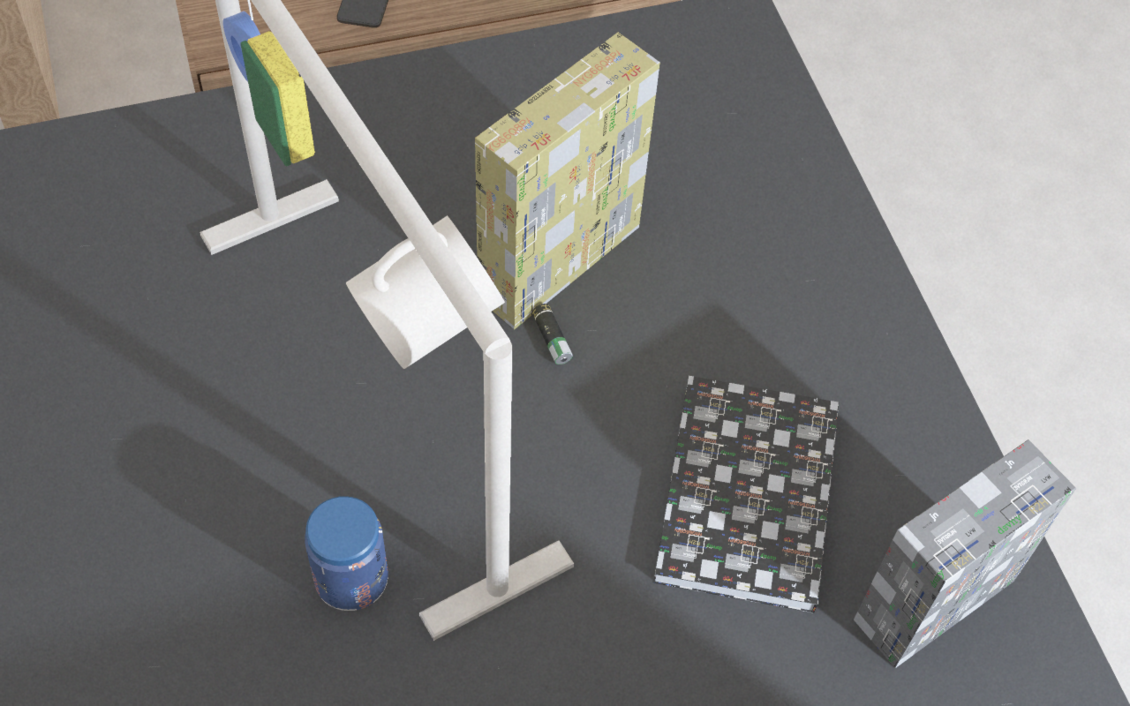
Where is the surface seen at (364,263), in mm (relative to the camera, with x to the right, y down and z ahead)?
(-229, -102, 1769)

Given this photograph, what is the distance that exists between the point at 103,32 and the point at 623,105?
6.317ft

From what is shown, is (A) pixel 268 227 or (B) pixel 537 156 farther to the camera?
(A) pixel 268 227

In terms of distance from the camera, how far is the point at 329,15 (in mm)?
2358

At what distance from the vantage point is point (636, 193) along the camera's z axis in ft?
5.719

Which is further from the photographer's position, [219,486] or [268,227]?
[268,227]

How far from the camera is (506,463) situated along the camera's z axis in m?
1.315

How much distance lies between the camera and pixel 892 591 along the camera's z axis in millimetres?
1450

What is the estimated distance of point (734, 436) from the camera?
5.378ft

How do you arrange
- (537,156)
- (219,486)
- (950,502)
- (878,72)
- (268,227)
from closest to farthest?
(950,502) → (537,156) → (219,486) → (268,227) → (878,72)

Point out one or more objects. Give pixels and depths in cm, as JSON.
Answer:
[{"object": "sponge", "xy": [278, 98], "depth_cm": 137.2}, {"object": "battery", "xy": [552, 334], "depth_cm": 170.2}]

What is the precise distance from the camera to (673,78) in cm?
194.1

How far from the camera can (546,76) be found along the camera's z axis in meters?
1.934

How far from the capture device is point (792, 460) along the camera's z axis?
5.336 feet

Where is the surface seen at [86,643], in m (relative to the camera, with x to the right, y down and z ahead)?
(-0.466, 0.283, 1.511)

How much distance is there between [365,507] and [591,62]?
0.503m

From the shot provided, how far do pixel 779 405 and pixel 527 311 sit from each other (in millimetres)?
297

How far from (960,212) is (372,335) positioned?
1.634 meters
